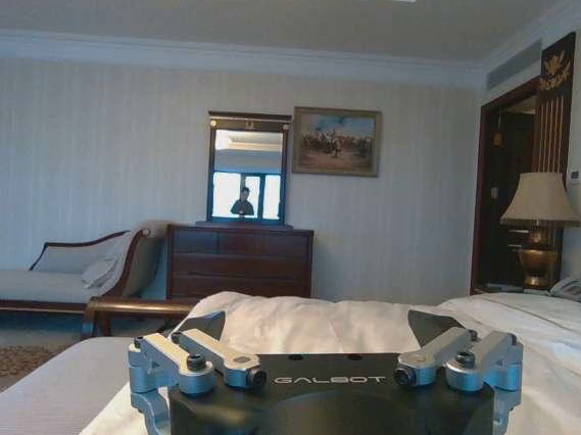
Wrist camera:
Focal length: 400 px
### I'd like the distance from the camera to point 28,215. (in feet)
11.9

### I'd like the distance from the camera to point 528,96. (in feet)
10.2

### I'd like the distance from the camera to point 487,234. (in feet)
11.9

